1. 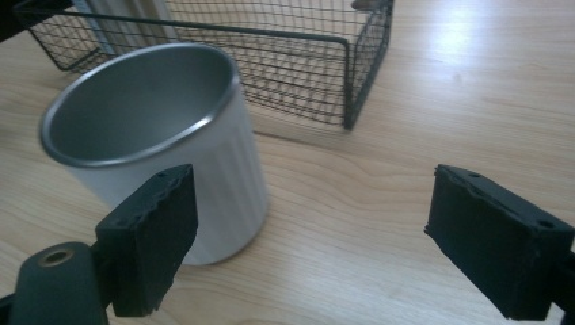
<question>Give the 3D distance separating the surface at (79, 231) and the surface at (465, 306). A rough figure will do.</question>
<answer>25 cm</answer>
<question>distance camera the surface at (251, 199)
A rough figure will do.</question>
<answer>16 cm</answer>
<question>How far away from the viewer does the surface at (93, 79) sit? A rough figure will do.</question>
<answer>15 cm</answer>
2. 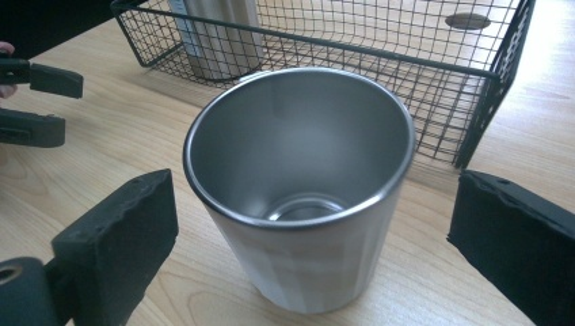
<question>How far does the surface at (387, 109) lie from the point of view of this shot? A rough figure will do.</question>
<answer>12 cm</answer>
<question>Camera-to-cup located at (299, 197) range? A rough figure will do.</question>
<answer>20 cm</answer>
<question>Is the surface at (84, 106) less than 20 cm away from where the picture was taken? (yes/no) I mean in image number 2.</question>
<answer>No</answer>
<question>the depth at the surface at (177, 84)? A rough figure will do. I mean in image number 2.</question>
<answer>34 cm</answer>
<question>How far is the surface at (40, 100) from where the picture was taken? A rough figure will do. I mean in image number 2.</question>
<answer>36 cm</answer>
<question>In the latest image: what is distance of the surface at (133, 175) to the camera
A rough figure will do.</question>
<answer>25 cm</answer>
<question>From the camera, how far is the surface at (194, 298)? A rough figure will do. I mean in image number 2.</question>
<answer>17 cm</answer>
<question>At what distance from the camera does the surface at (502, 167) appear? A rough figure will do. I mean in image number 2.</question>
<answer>21 cm</answer>
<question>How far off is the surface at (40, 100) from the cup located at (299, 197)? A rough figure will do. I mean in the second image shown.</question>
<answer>36 cm</answer>
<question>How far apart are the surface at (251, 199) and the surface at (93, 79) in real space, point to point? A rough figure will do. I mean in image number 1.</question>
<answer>10 cm</answer>
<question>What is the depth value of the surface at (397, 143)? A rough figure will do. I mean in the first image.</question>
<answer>23 cm</answer>
